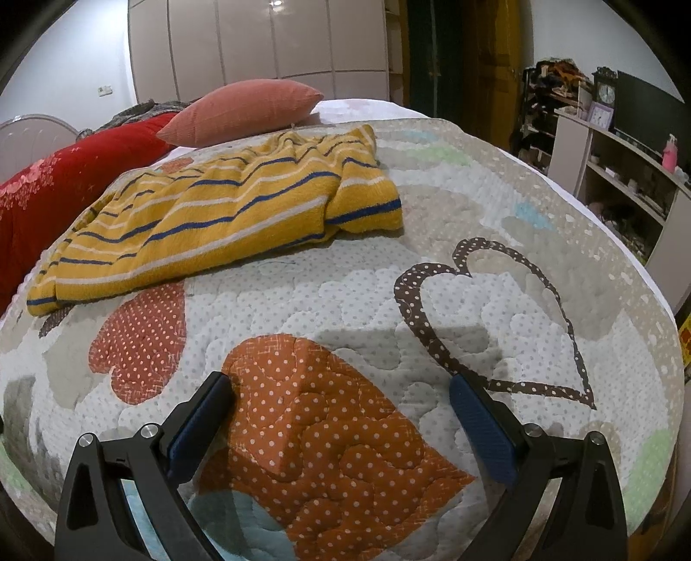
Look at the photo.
- Between the surface at <330, 224> and the surface at <375, 98>, how far is it in inches?
- 87.2 inches.
- The surface at <454, 392> — depth in inches?
- 3.9 inches.
- How far is the surface at <165, 388> from where the picture was taken in inches?
- 4.1 inches.
